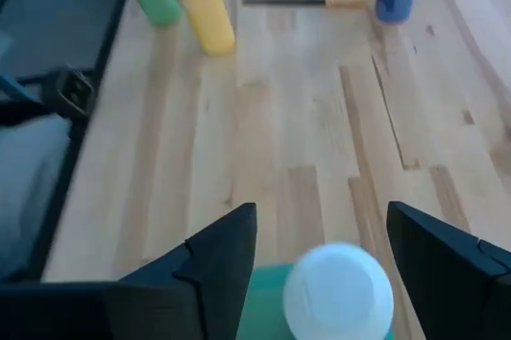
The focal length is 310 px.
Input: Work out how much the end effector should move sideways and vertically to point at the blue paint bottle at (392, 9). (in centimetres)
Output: Right 10.8 cm and up 10.3 cm.
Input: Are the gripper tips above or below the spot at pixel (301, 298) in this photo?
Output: Above.
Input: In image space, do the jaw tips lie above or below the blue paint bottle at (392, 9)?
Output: Below.
